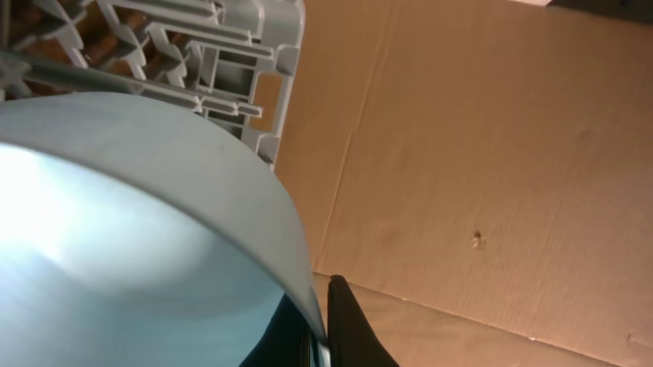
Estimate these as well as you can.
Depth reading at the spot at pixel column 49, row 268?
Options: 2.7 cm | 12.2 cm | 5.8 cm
12.2 cm
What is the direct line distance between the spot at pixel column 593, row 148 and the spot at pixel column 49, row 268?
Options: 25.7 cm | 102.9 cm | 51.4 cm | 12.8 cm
51.4 cm
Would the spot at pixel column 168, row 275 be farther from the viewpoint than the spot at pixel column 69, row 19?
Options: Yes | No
No
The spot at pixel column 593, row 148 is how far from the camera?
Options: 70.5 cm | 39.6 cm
39.6 cm
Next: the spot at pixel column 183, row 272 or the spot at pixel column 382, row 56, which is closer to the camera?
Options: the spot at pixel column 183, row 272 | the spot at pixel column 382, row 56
the spot at pixel column 183, row 272
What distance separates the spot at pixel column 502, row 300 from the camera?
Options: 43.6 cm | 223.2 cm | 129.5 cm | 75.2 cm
43.6 cm
